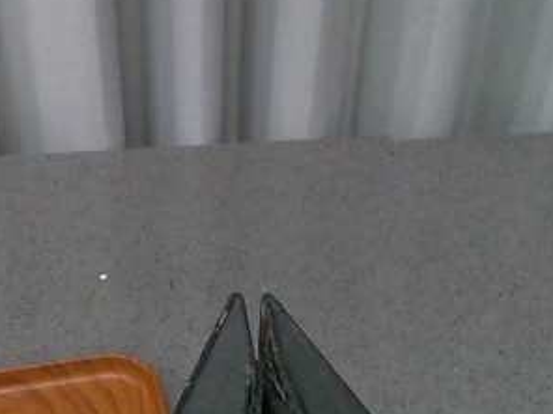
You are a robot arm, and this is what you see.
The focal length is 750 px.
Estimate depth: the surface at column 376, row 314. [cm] That's 53.0 cm.
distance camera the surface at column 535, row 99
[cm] 76.0 cm.
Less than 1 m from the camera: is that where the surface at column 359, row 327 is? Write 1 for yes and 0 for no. 1
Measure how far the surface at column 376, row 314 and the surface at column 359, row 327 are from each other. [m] Approximately 0.019 m.
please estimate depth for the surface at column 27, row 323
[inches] Looks like 19.5 in.
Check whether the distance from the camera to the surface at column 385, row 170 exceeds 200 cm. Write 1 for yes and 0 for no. 0
